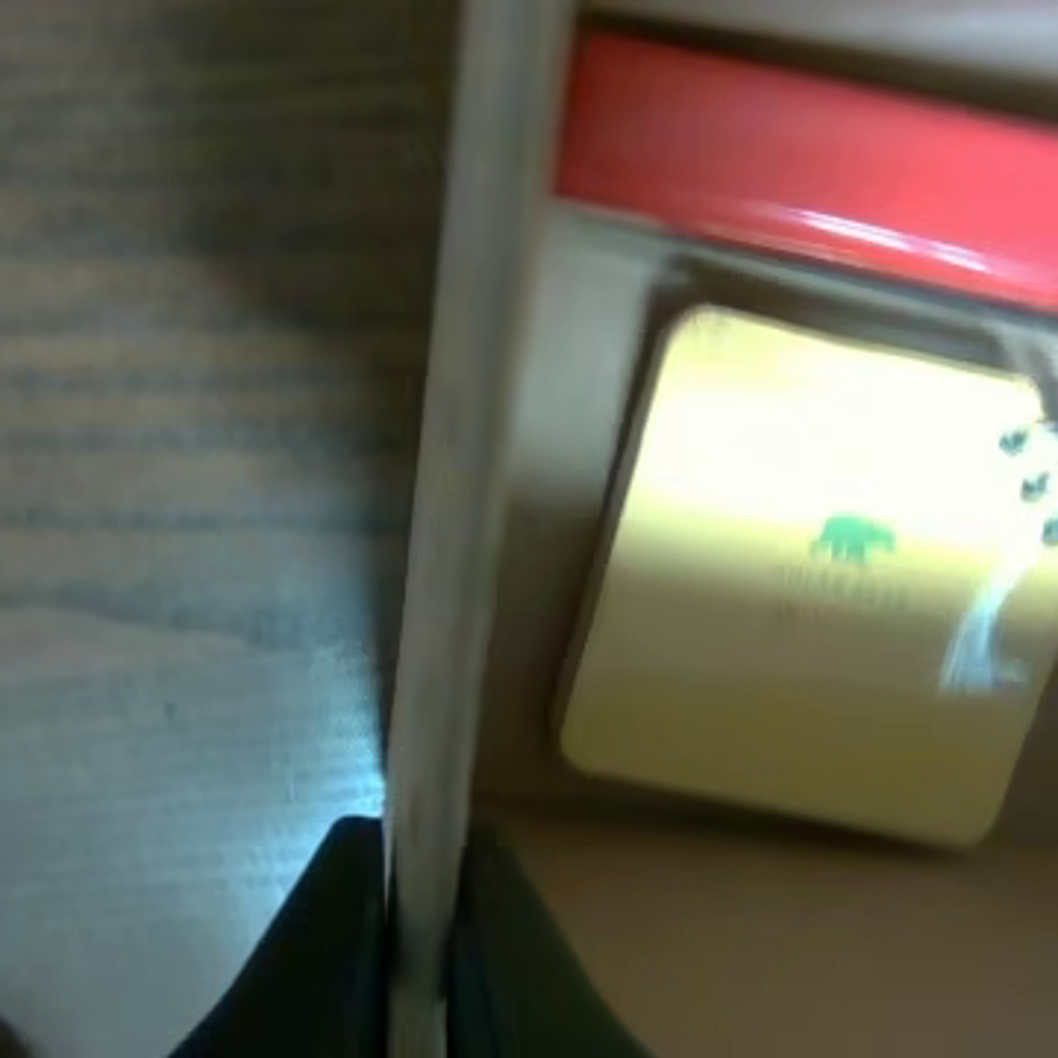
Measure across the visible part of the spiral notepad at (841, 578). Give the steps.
Actual size ~ 8.6 cm
Endpoints: (791, 812), (892, 347)
Size in the image = sqrt((892 - 791)**2 + (812 - 347)**2) = 476 px
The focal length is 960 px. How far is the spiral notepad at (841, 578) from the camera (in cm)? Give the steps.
Depth = focal length * actual size / size in the image = 960 * 8.6 / 476 = 17.3 cm
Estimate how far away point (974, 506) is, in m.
0.165
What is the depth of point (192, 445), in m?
0.165
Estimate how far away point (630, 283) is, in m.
0.158
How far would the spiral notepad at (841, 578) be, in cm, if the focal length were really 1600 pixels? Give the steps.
Depth = focal length * actual size / size in the image = 1600 * 8.6 / 476 = 28.9 cm
